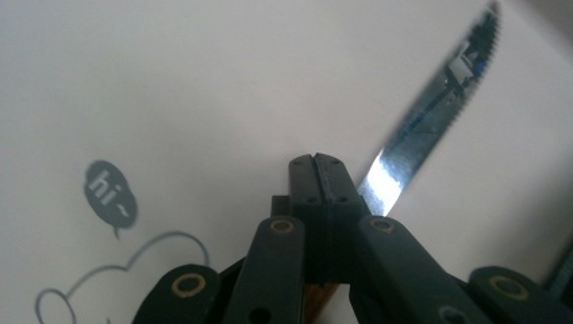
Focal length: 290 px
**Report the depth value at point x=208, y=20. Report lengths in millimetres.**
130

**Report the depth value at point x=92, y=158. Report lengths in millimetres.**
127

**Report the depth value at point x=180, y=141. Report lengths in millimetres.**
124

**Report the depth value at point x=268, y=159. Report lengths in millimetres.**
119

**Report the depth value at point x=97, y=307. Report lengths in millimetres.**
118

